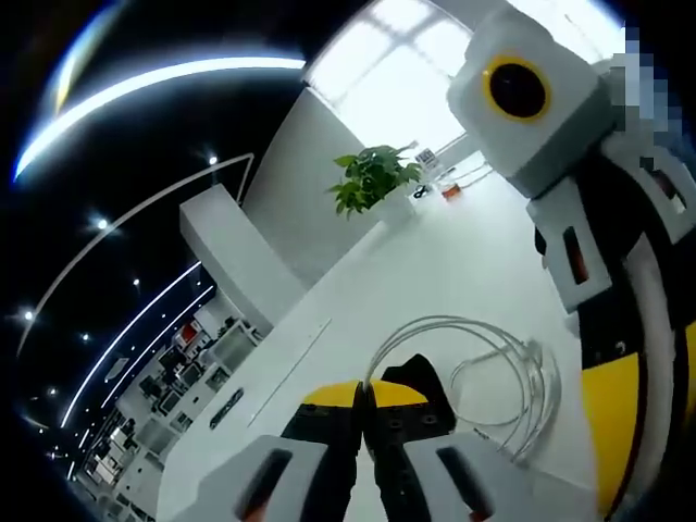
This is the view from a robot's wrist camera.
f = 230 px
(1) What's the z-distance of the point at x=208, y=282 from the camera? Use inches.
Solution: Around 185.5 in.
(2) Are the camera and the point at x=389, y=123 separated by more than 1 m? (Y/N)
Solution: Y.
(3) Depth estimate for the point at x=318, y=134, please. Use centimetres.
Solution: The point at x=318, y=134 sits about 217.0 cm away.
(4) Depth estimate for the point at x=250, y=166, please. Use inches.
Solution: Around 112.9 in.
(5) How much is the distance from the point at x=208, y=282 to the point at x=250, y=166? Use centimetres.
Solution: I get 328.6 cm.
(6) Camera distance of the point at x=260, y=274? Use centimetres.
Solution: That's 263.0 cm.
